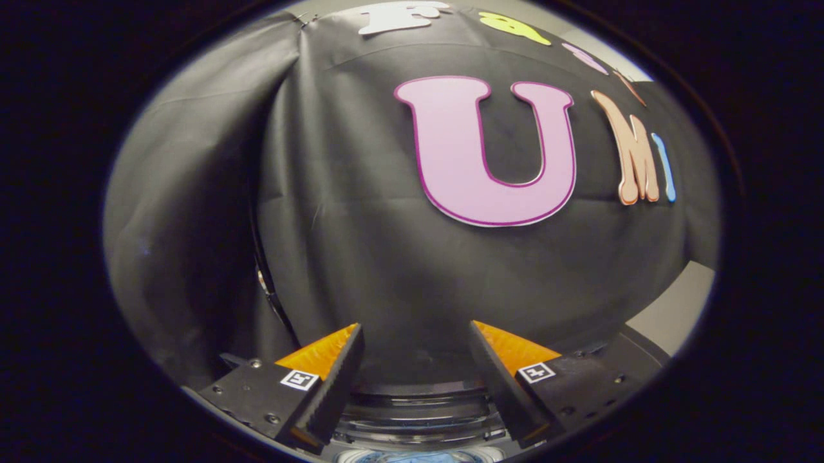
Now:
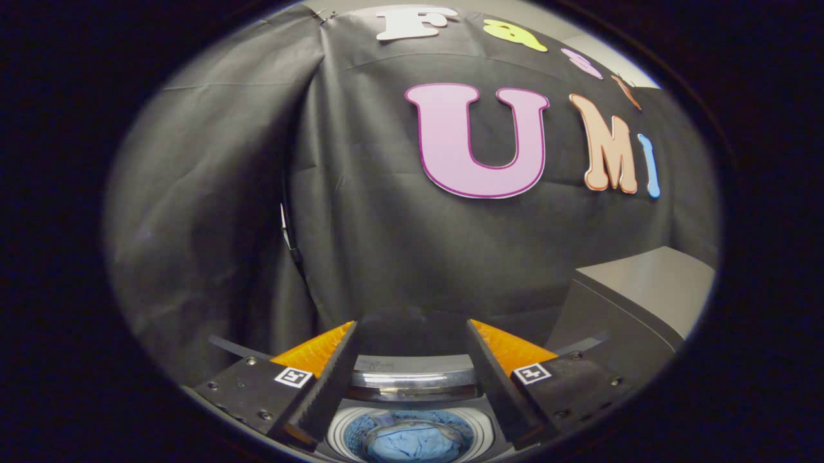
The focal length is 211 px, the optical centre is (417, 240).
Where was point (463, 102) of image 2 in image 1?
[471, 99]
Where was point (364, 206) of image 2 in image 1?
[350, 244]
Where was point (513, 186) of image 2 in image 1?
[541, 209]
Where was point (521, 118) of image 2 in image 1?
[544, 118]
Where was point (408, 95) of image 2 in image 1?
[399, 93]
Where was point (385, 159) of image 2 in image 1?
[372, 180]
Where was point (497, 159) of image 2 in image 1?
[520, 173]
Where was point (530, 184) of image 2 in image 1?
[560, 203]
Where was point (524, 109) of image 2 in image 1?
[546, 107]
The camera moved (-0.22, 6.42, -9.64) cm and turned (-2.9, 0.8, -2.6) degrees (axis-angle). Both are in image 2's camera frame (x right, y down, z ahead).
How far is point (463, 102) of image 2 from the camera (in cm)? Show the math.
Match in image 1: (471, 99)
Lens distortion: too large to triangulate
Depth by eye ≈ 33.3 cm
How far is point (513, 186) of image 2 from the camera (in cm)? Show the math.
Match in image 1: (541, 209)
Lens distortion: too large to triangulate
Depth by eye ≈ 38.8 cm
